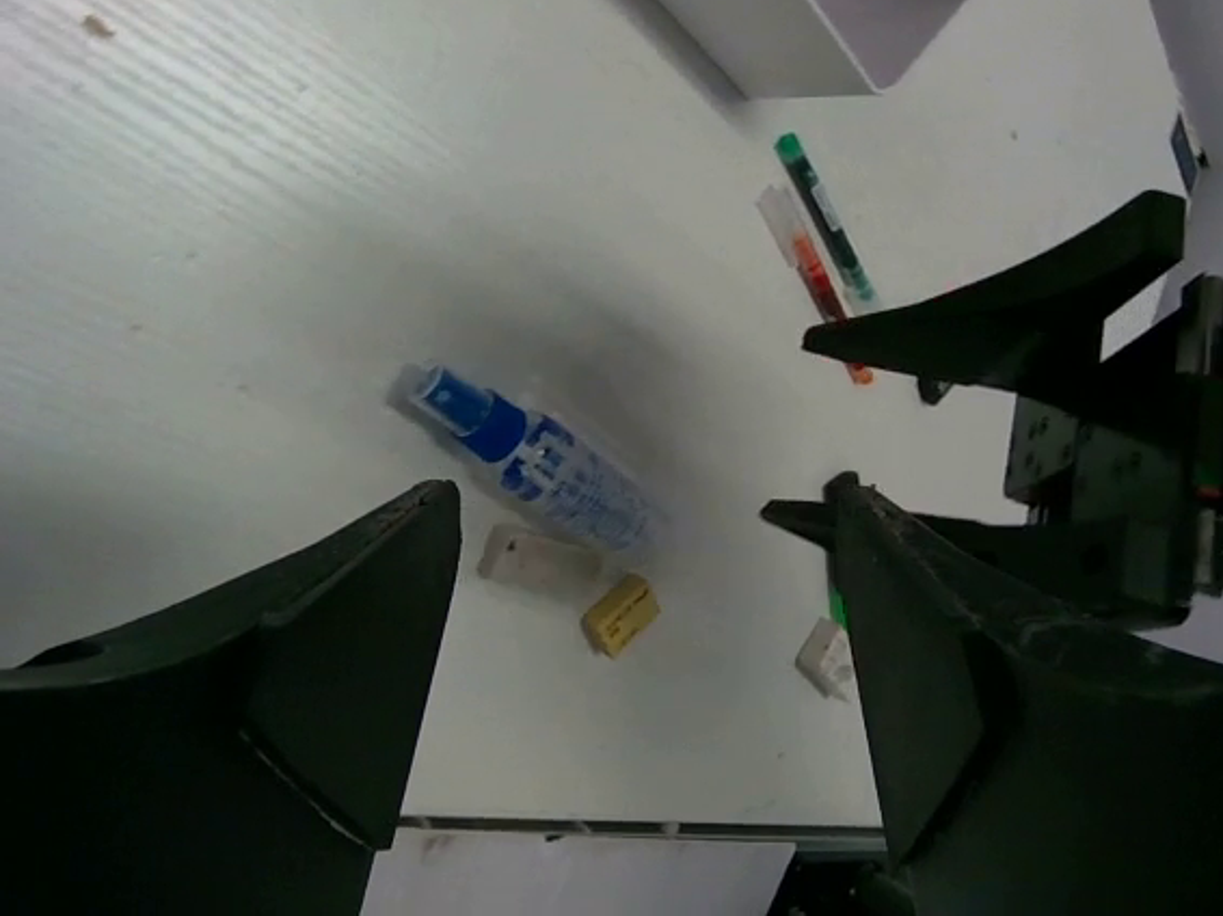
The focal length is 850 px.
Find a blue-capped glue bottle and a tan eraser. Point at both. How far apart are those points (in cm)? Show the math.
Blue-capped glue bottle: at (530, 485), depth ~ 31.8 cm
Tan eraser: at (616, 614), depth ~ 38.1 cm
Offset across the image ~ 7.0 cm
Depth offset = 38.1 - 31.8 = 6.3 cm
Distance = sqrt(offset across the image**2 + depth offset**2) = sqrt(7.0**2 + 6.3**2) = 9.4 cm
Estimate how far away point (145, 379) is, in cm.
24.3
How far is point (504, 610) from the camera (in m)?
0.351
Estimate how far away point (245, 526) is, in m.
0.271
